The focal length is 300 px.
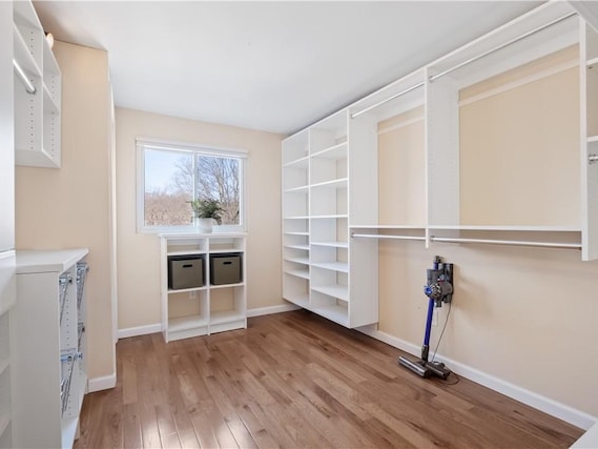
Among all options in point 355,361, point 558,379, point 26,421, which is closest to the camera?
point 26,421

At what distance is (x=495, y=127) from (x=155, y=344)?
11.4 ft

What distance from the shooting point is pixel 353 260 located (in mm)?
2916

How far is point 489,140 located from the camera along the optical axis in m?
2.19

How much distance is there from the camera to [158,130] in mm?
3282

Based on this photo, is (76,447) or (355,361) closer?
(76,447)

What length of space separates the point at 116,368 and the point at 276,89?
277 centimetres

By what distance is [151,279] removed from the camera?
3214mm

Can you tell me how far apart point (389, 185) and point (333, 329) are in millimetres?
1696

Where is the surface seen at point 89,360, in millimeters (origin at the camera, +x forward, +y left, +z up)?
(2059, 1493, -965)

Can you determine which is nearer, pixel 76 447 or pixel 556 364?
pixel 76 447

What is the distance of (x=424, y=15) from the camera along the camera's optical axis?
6.01 ft

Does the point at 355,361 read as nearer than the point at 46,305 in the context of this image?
No

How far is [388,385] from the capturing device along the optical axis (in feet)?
7.22

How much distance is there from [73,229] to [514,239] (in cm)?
298

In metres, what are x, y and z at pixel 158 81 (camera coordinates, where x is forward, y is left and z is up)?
(2.56, 1.24, 1.25)

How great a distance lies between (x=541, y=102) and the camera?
6.33 ft

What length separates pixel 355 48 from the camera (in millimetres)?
2160

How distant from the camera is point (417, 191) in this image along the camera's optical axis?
2.69m

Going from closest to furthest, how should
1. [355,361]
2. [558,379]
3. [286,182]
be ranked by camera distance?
1. [558,379]
2. [355,361]
3. [286,182]

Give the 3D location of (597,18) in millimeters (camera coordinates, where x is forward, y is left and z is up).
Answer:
(475, -454, 315)

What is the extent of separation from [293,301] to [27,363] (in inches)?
115

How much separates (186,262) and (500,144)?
9.53 feet
